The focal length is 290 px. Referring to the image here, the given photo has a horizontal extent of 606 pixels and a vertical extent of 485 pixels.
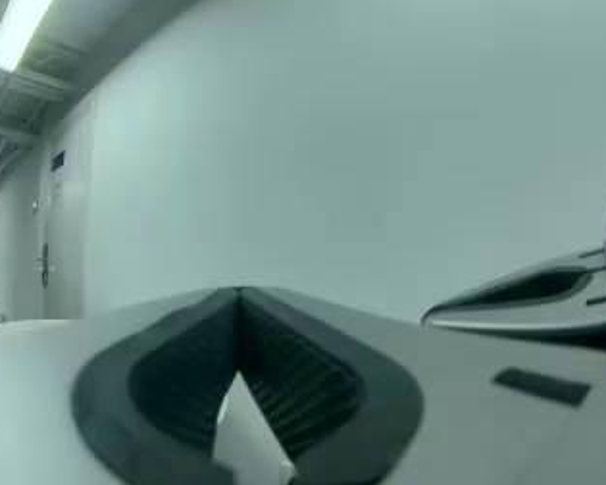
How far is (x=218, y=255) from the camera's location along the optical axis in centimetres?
87.3

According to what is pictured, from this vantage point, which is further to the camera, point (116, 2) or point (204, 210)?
point (116, 2)

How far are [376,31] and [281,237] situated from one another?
0.584 m

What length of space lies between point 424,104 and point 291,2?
530mm

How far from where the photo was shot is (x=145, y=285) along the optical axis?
1048 millimetres

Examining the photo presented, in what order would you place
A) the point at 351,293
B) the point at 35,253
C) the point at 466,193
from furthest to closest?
the point at 35,253, the point at 351,293, the point at 466,193

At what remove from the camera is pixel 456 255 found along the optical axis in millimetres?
597

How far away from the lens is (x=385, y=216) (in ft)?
2.140

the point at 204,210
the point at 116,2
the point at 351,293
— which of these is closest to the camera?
the point at 351,293

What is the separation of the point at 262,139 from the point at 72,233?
141.8cm

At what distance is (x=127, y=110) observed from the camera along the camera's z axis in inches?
43.32

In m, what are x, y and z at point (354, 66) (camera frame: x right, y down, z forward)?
(0.148, -0.425, 0.641)

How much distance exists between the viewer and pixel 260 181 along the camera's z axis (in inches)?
31.16

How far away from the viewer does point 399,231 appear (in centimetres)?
64.3

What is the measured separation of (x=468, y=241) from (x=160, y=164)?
3.294ft

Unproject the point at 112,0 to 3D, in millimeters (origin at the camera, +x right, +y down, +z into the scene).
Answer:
(-1039, -1311, 1004)

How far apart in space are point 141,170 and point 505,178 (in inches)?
47.13

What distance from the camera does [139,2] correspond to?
1077mm

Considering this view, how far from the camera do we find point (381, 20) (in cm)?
59.4

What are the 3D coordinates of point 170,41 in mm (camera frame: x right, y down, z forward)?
(-556, -852, 951)

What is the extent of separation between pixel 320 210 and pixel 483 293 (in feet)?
1.820

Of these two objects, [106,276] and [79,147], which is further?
[79,147]

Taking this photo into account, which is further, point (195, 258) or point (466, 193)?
point (195, 258)
